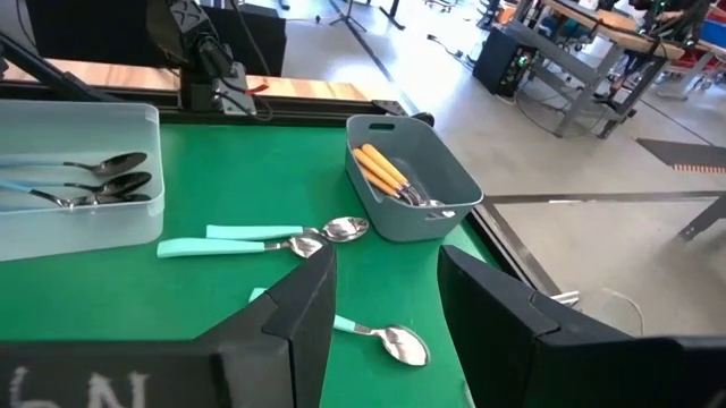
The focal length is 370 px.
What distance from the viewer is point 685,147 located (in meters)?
3.45

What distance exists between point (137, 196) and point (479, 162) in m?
2.24

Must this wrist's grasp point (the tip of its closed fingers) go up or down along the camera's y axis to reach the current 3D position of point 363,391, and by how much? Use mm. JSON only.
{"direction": "down", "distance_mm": 156}

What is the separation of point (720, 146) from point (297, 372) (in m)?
5.21

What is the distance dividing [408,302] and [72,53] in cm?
146.6

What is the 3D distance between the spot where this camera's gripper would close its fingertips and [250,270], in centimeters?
32.4

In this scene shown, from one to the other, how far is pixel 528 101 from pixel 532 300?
383.0 centimetres

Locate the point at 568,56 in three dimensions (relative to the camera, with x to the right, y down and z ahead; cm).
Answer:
(166.4, -115.7, 292.2)

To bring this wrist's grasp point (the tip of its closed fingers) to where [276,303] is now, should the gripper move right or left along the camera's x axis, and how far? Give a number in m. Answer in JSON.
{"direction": "left", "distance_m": 0.027}

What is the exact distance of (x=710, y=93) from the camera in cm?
516.4

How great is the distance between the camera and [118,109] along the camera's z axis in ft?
1.48

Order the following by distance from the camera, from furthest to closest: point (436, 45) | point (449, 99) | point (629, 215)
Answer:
1. point (436, 45)
2. point (449, 99)
3. point (629, 215)

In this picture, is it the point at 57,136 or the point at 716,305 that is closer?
the point at 57,136

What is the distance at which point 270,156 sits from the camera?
21.89 inches

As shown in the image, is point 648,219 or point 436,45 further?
point 436,45

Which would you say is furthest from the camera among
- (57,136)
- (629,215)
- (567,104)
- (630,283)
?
(567,104)

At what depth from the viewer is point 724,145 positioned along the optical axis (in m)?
3.81

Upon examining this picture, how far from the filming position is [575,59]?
9.411 feet

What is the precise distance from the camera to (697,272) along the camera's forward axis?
206.9 cm

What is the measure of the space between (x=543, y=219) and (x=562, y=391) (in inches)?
89.56

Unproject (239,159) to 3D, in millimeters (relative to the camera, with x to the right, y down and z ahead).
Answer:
(-175, -60, 533)

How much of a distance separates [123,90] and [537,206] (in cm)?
214.7

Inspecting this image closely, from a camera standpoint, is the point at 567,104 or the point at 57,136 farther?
the point at 567,104

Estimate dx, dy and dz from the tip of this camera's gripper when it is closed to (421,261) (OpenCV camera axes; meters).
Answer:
(0.067, 0.059, 0.364)

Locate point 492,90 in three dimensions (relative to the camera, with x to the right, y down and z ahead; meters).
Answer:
(1.204, -1.010, 3.353)

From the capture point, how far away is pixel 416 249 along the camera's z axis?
487 millimetres

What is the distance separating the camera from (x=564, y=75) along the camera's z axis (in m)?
3.46
